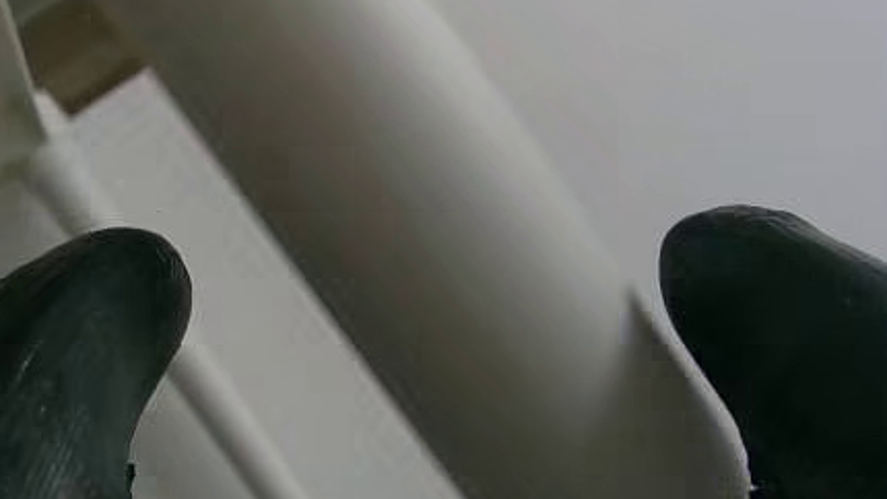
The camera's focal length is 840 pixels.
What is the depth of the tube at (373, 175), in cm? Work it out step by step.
True size ≈ 2.7 cm
Edges: (279, 242), (493, 91)
Size in pixels = √((493 − 279)² + (242 − 91)²) = 262 px
Distance from the camera = focal length × true size ÷ size in pixels = 840 × 2.7 ÷ 262 = 8.7 cm
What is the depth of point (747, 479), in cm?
8.3
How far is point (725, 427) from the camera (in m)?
0.086
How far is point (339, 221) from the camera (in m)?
0.080
